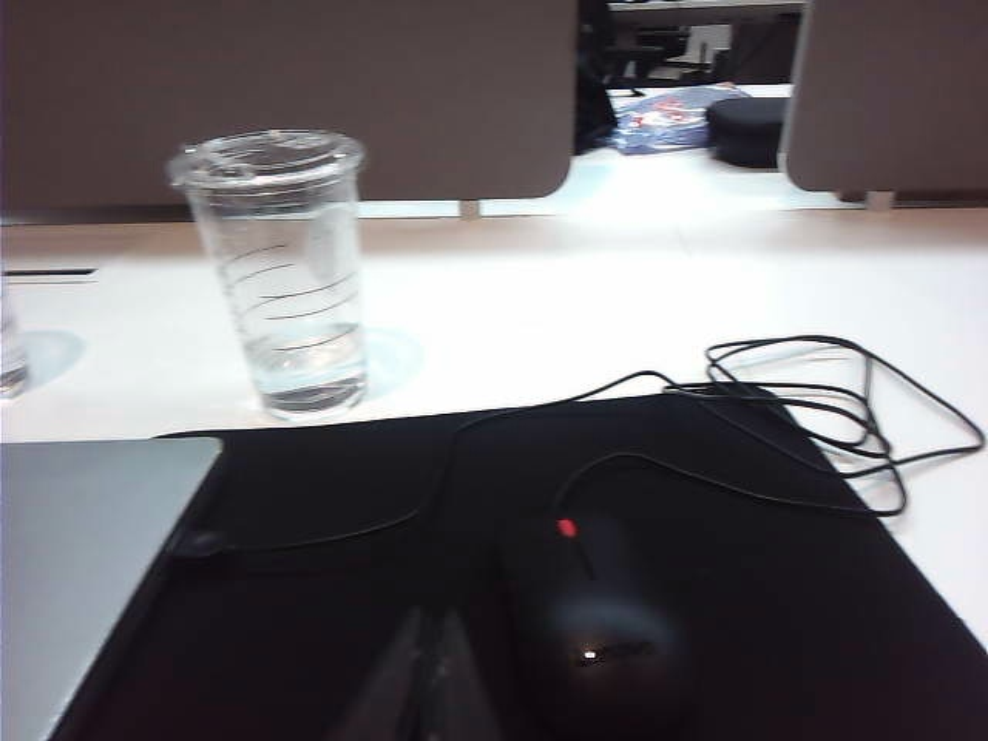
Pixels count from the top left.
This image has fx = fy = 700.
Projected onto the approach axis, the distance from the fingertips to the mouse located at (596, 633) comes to 9.1 centimetres.
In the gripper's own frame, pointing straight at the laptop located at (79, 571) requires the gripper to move down.
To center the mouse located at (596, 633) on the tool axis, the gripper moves 3.8 centimetres to the right and 11.4 centimetres down.
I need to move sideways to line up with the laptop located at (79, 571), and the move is 16.0 centimetres to the left.
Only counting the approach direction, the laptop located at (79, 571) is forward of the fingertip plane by 12.9 centimetres.
